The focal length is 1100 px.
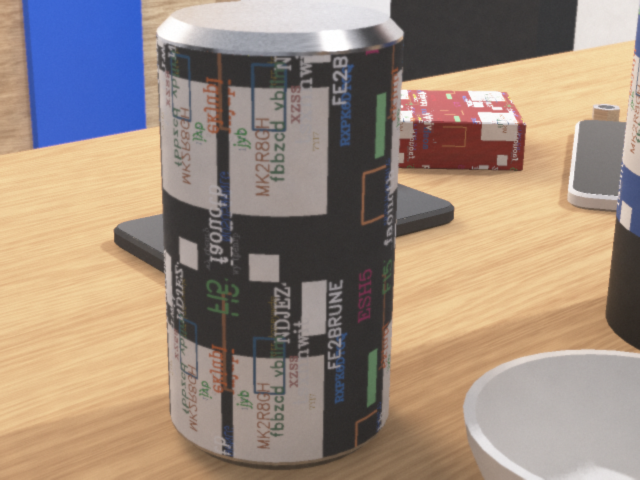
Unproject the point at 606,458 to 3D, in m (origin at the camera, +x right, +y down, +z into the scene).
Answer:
(0.080, 0.061, 0.308)

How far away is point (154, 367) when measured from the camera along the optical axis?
1.208ft

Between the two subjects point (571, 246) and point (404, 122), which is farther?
point (404, 122)

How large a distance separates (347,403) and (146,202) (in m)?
0.257

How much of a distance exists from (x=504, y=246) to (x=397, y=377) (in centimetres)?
13.9

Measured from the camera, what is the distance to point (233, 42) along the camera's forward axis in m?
0.268

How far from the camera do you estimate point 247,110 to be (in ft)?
0.889

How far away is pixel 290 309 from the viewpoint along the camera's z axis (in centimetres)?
28.8

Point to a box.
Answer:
(460, 131)

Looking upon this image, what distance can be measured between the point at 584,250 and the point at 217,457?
230mm

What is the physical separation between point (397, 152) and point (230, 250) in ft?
0.176

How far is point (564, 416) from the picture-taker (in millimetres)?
312

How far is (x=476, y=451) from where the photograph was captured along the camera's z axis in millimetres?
270

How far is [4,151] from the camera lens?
262.7 cm

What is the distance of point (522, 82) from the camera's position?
2.690 feet

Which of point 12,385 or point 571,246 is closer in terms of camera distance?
point 12,385

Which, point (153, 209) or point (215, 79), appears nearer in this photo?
point (215, 79)

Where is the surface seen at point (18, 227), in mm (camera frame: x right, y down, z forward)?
(-136, -6, 499)
